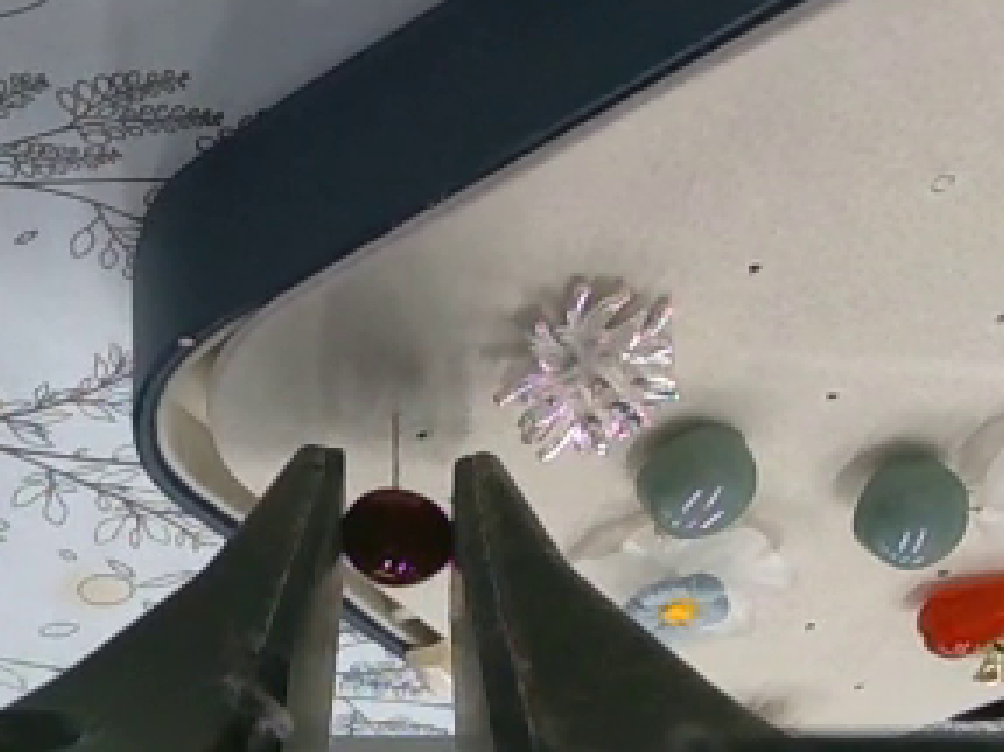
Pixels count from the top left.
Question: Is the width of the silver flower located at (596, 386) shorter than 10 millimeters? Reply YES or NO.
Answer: NO.

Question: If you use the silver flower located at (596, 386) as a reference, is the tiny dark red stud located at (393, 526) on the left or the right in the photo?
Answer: Left.

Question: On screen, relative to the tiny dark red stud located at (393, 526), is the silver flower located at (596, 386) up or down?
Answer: Up.

